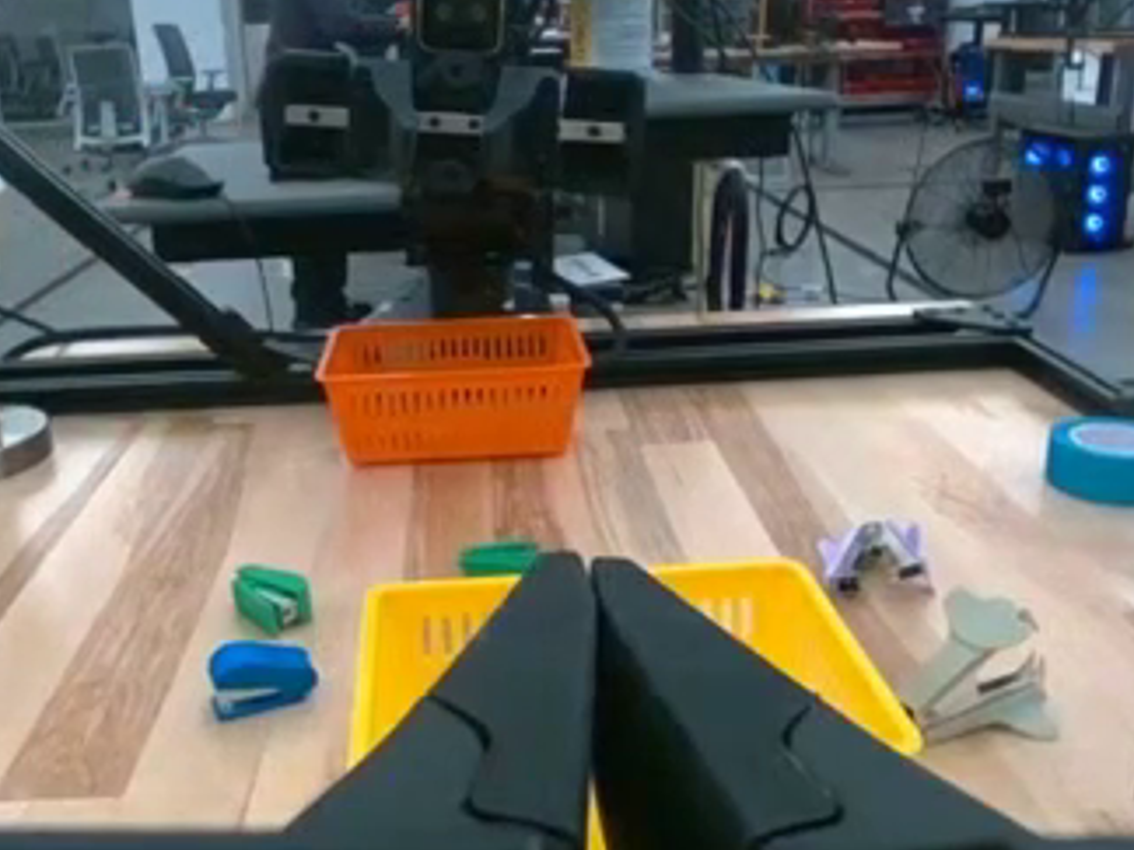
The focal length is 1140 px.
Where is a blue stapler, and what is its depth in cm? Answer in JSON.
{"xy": [257, 669], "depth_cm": 41.9}
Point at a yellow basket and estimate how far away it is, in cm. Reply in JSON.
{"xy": [764, 599], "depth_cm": 39.4}
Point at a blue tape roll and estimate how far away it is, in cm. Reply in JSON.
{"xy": [1114, 456], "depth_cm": 55.7}
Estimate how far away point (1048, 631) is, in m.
0.45
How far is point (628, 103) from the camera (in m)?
0.57
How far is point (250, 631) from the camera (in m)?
0.48
